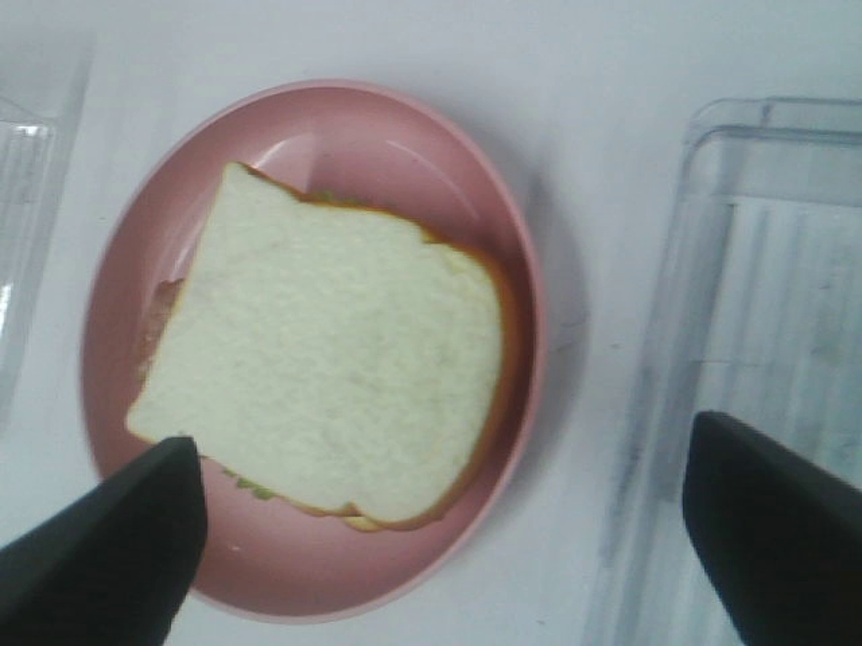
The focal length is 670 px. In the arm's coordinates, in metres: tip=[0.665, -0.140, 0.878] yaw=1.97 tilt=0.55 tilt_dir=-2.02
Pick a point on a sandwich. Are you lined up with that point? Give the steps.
Sandwich: at (330, 351)
Going straight down, the gripper lands at: (564, 397)
Gap right in the picture ≈ -0.071 m
Gap up in the picture ≈ 0.017 m
Picture right, in the arm's axes = (cos(yaw), sin(yaw)) = (cos(1.97), sin(1.97)) = (-0.389, 0.921)
Picture up, in the arm's axes = (-sin(yaw), cos(yaw)) = (-0.921, -0.389)
Move = gap right × picture right + gap up × picture up = -0.071 × (-0.389, 0.921) + 0.017 × (-0.921, -0.389) = (0.012, -0.072) m
Goal = tip + move = (0.665, -0.140) + (0.012, -0.072) = (0.677, -0.212) m
Distance to move = √(0.012² + (-0.072)²) = 0.073 m
Lined up (within 0.02 m)? 0.073 ≥ 0.02, so no
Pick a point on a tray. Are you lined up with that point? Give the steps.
Tray: at (754, 337)
Going straight down, the gripper lands at: (564, 397)
Gap right in the picture ≈ 0.064 m
Gap up in the picture ≈ 0.023 m
Picture right, in the arm's axes = (cos(yaw), sin(yaw)) = (cos(1.97), sin(1.97)) = (-0.389, 0.921)
Picture up, in the arm's axes = (-sin(yaw), cos(yaw)) = (-0.921, -0.389)
Move = gap right × picture right + gap up × picture up = 0.064 × (-0.389, 0.921) + 0.023 × (-0.921, -0.389) = (-0.046, 0.050) m
Goal = tip + move = (0.665, -0.140) + (-0.046, 0.050) = (0.619, -0.090) m
Distance to move = √((-0.046)² + 0.050²) = 0.068 m
Lined up (within 0.02 m)? 0.068 ≥ 0.02, so no
